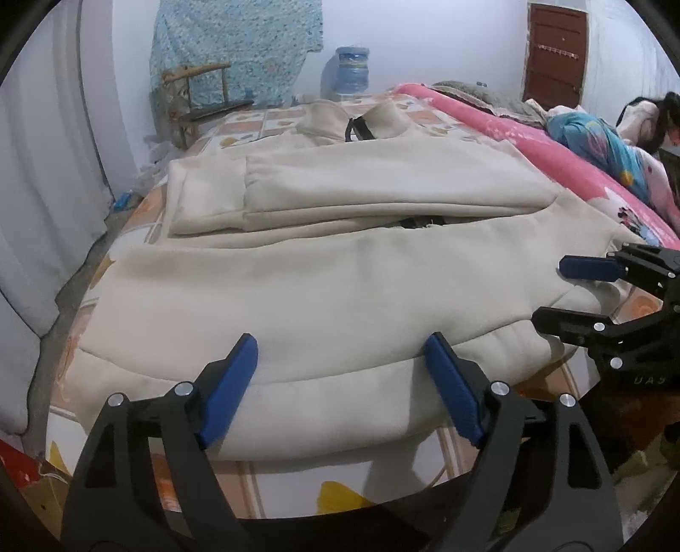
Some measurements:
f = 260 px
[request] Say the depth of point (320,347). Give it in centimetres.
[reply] About 12 centimetres.
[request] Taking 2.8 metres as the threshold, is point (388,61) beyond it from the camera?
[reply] No.
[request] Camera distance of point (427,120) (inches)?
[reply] About 19 inches.
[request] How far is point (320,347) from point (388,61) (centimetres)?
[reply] About 222 centimetres.
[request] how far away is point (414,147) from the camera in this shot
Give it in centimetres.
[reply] About 29 centimetres.
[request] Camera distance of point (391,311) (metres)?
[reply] About 0.14 metres.
